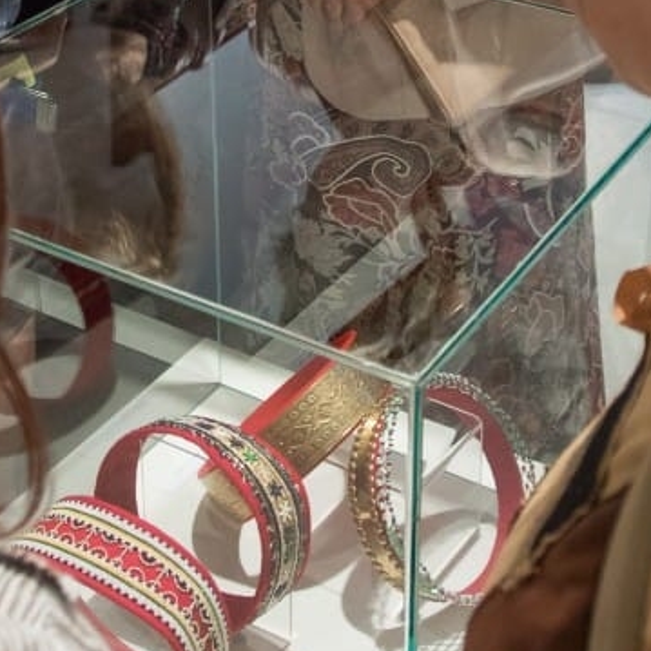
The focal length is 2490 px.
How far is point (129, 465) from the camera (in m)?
1.954
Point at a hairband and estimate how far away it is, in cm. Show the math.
Location: (381, 486)
Edges: (398, 588), (456, 378)
Size in the image = sqrt((456 - 398)^2 + (588 - 378)^2) = 218 px
True size ≈ 16.0 cm
Depth = focal length * true size / size in the image = 2490 * 16.0 / 218 = 182.8 cm
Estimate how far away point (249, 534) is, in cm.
192.6
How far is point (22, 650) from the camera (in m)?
1.281
